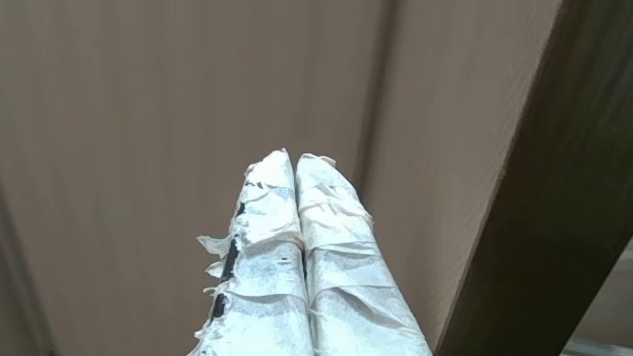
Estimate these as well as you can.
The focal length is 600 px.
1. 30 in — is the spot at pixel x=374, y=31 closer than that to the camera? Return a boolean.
True
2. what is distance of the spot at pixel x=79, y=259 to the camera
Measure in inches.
Approx. 27.3 in.
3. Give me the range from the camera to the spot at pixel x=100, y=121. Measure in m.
Approx. 0.548 m.
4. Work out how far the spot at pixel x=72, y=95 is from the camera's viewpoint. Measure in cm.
Approx. 53.2 cm.
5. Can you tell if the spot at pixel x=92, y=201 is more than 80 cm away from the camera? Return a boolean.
False
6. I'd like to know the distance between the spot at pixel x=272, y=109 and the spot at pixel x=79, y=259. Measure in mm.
Approx. 346 mm.
